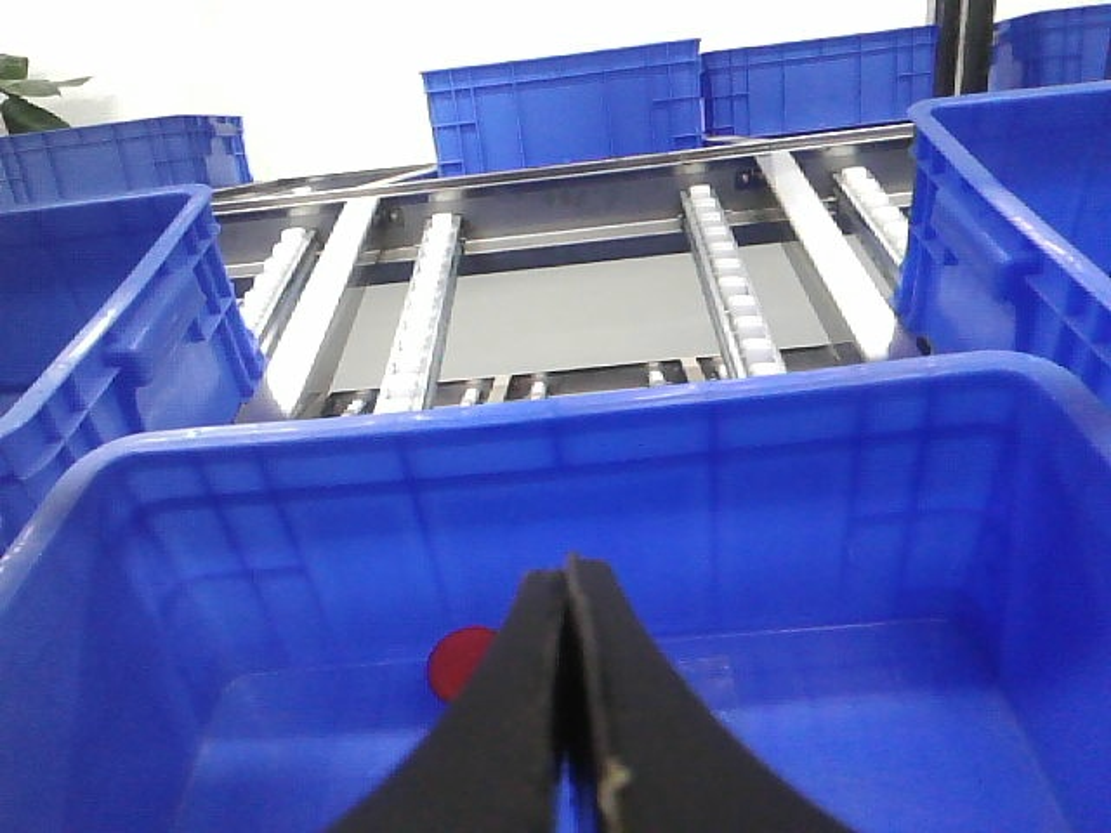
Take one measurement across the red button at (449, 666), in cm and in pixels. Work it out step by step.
True span ≈ 3.2 cm
Endpoints: (434, 691), (474, 627)
Span in the image = √((474 - 434)² + (691 - 627)²) = 75 px
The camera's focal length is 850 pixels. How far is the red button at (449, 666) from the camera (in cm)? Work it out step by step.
Depth = focal length × true span / span in the image = 850 × 3.2 / 75 = 36.3 cm
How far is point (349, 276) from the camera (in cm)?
86.9
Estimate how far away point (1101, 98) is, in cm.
63.2
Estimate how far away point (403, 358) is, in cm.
74.5
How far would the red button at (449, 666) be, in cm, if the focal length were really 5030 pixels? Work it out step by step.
Depth = focal length × true span / span in the image = 5030 × 3.2 / 75 = 214.6 cm
